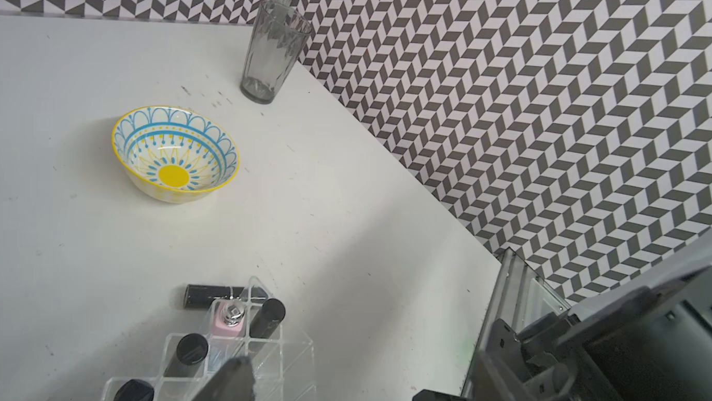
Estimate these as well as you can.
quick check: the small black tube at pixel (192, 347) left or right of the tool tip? left
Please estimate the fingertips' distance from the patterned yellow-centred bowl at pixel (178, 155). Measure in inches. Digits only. 15.1
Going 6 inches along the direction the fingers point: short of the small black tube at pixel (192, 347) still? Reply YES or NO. NO
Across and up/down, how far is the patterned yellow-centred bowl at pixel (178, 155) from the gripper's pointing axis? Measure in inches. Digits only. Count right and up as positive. -8.0, -3.5
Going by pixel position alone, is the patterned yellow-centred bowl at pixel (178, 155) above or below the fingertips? above
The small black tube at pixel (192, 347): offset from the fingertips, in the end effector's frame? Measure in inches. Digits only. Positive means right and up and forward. -4.2, -4.6, 3.7
